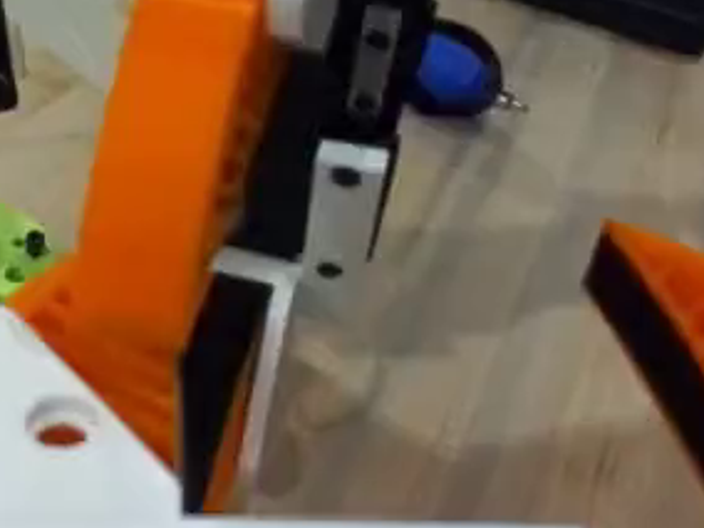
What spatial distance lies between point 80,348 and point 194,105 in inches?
1.35

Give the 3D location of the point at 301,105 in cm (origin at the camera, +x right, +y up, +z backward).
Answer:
(-1.1, 3.4, -19.6)

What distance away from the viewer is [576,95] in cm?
65.7

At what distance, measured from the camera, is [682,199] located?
577mm

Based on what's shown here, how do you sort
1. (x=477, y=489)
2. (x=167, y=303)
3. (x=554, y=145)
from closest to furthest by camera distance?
1. (x=167, y=303)
2. (x=477, y=489)
3. (x=554, y=145)

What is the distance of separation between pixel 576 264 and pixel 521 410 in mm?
121

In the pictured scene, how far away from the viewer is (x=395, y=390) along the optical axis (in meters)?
0.394

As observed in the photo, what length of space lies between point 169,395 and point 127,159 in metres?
0.030

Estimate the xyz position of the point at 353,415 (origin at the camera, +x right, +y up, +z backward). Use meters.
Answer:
(-0.001, -0.061, -0.376)

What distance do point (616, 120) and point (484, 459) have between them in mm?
338

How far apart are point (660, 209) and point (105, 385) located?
50.3cm

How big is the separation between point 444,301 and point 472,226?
0.224 ft

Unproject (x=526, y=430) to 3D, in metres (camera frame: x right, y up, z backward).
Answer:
(0.069, -0.067, -0.395)

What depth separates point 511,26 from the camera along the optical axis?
2.394ft

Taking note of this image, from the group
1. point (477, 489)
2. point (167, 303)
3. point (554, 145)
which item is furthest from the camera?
point (554, 145)

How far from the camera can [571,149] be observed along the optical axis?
1.950ft

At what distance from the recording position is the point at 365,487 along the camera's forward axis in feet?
1.149

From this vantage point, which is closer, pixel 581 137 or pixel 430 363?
pixel 430 363

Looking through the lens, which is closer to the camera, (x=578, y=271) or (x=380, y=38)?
(x=380, y=38)

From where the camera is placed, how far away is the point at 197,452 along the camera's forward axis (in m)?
0.190

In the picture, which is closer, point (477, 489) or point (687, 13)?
point (477, 489)

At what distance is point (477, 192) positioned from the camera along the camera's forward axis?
52.9 cm

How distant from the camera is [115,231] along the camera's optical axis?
4.28 inches
